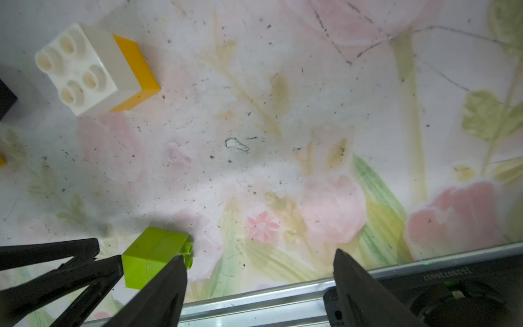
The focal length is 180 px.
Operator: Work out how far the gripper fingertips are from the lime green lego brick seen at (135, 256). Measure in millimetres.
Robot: roughly 108 mm
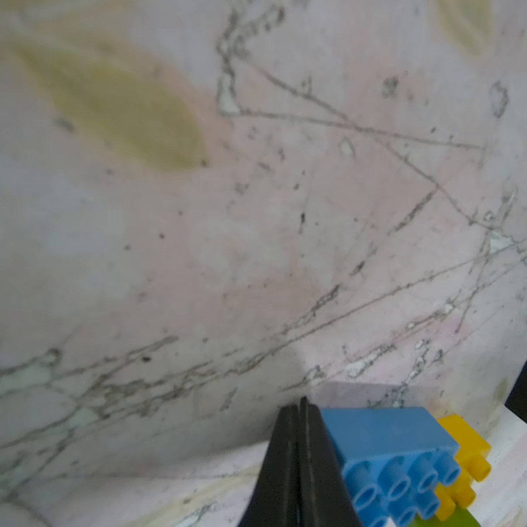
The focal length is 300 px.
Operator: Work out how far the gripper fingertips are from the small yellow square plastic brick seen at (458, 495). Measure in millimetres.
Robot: roughly 89 mm
